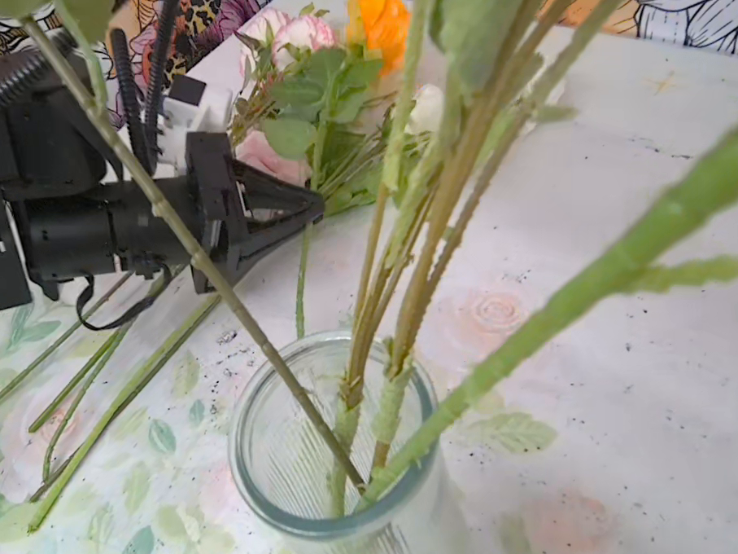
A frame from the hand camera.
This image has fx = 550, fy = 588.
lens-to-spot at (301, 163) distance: 50.5 centimetres
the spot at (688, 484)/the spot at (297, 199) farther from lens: the spot at (297, 199)
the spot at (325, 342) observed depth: 18.9 centimetres
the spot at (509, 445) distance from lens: 35.8 centimetres
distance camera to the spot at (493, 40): 10.1 centimetres
